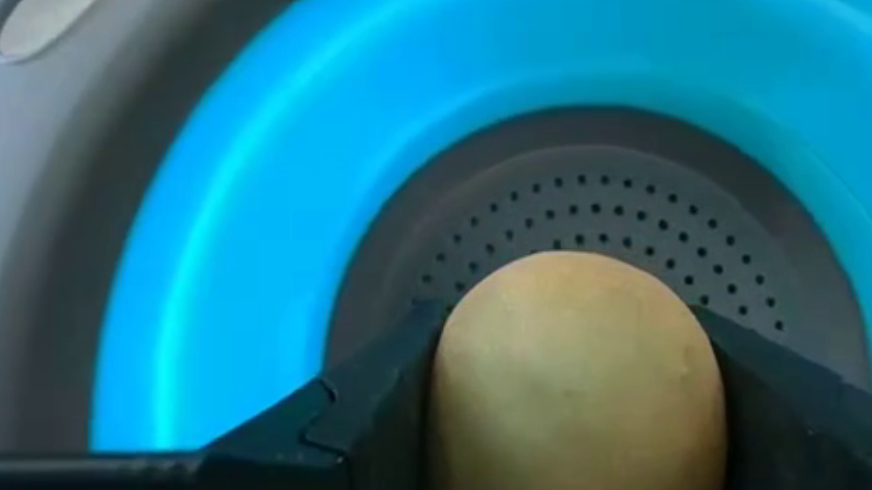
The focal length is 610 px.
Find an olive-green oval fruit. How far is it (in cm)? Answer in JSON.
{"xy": [578, 410], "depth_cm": 7.8}
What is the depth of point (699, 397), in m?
0.082
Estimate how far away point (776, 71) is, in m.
0.138
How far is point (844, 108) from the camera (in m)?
0.134
